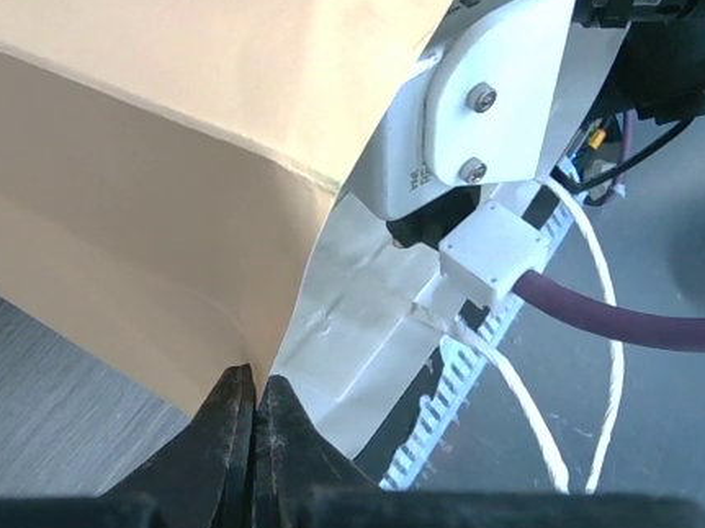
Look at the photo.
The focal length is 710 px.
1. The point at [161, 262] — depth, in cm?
13.6 cm
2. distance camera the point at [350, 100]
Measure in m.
0.114 m
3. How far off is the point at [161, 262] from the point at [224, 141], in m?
0.039 m
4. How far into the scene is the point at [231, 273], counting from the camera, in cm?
12.7 cm
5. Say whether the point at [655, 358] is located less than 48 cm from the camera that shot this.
no
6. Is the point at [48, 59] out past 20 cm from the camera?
no
